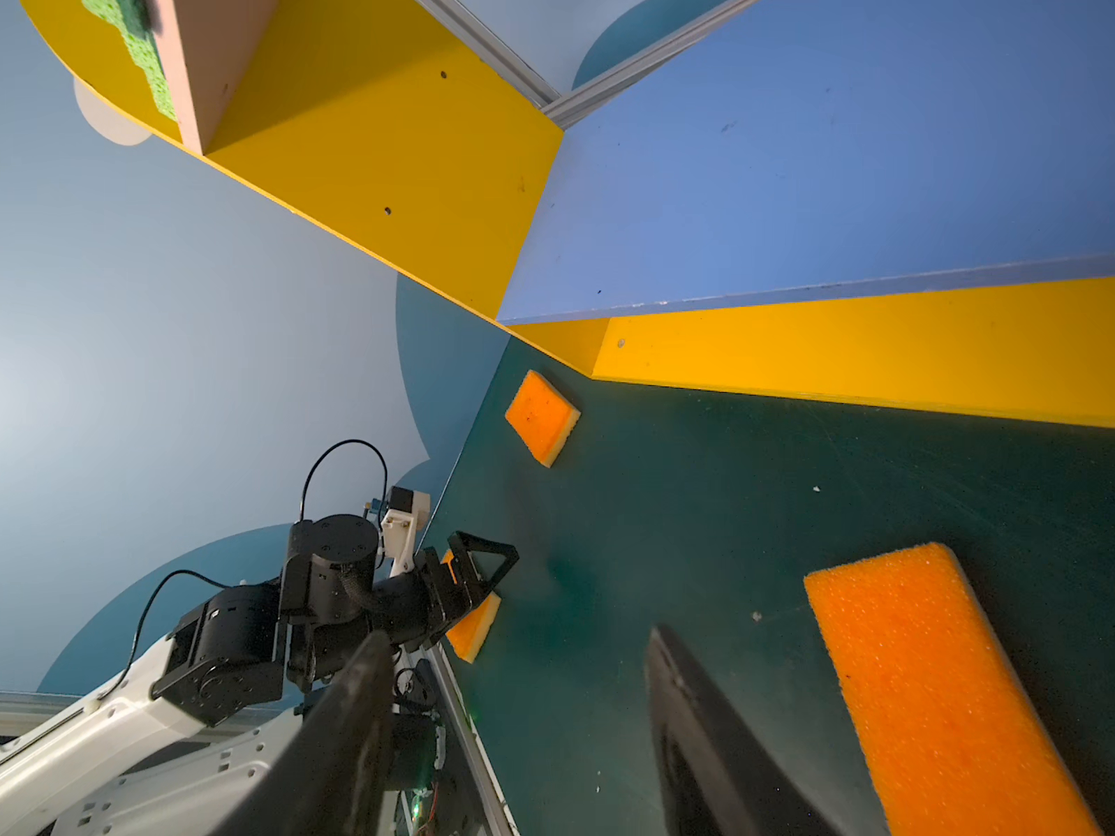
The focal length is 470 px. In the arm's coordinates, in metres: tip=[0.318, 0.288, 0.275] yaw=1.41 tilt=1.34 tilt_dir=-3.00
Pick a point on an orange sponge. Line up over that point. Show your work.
Orange sponge: at (969, 774)
Going straight down, the gripper lands at: (936, 741)
Offset right in the image ≈ 0.006 m
Offset up in the image ≈ -0.011 m
Image right, in the arm's axes = (cos(yaw), sin(yaw)) = (cos(1.41), sin(1.41)) = (0.160, 0.987)
Image up, in the arm's axes = (-sin(yaw), cos(yaw)) = (-0.987, 0.160)
Move = offset right * image right + offset up * image up = 0.006 * (0.160, 0.987) + (-0.011) * (-0.987, 0.160) = (0.012, 0.004) m
Goal = tip + move = (0.318, 0.288) + (0.012, 0.004) = (0.330, 0.292) m
Length of the move = sqrt(0.012^2 + 0.004^2) = 0.013 m
Lined up before moving (within 0.02 m)? 0.013 < 0.02, so yes
